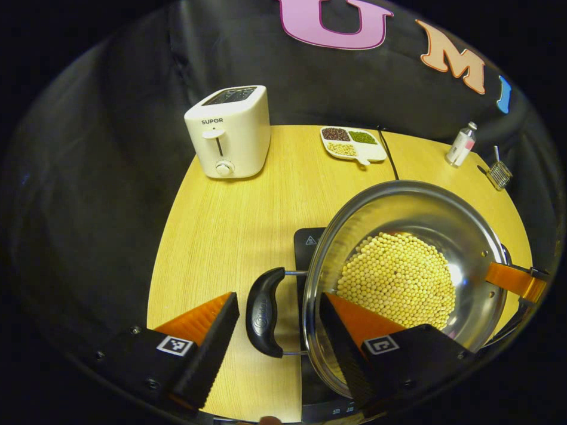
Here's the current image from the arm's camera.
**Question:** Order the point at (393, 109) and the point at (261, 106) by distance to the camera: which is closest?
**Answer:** Looking at the point at (393, 109) and the point at (261, 106), the camera sits closer to the point at (261, 106).

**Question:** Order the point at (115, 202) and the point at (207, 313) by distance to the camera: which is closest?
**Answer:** Looking at the point at (115, 202) and the point at (207, 313), the camera sits closer to the point at (207, 313).

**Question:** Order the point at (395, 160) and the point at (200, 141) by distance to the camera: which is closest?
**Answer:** Looking at the point at (395, 160) and the point at (200, 141), the camera sits closer to the point at (200, 141).

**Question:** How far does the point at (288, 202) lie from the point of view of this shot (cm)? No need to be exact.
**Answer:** The point at (288, 202) sits 32 centimetres from the camera.

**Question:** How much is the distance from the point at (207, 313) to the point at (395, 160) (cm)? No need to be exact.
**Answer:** The distance of the point at (207, 313) from the point at (395, 160) is about 50 centimetres.

